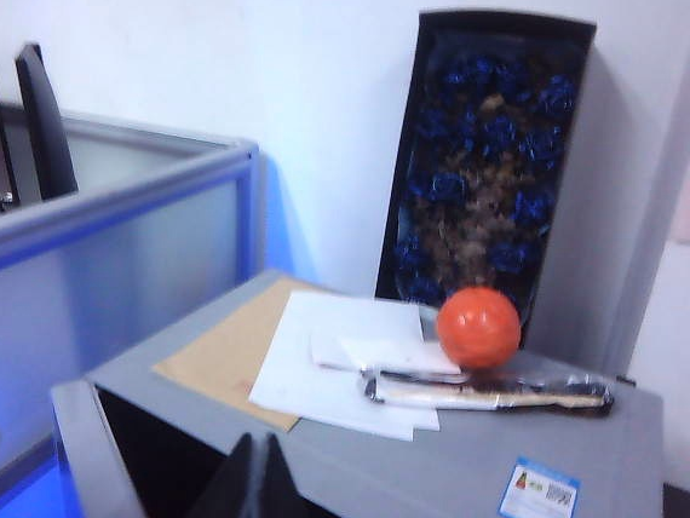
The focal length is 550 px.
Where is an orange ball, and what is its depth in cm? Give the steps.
Pixel: (478, 327)
Edges: (437, 333), (519, 323)
Size in the image = sqrt((519 - 437)^2 + (333 - 323)^2) = 83 px
Physical size ≈ 7.4 cm
Distance from the camera = focal length * physical size / size in the image = 550 * 7.4 / 83 = 49.0 cm
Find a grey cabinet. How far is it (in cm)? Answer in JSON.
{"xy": [594, 453], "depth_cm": 43.8}
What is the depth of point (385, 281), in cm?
79.4
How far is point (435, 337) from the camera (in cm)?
58.6
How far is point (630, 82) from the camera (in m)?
0.735
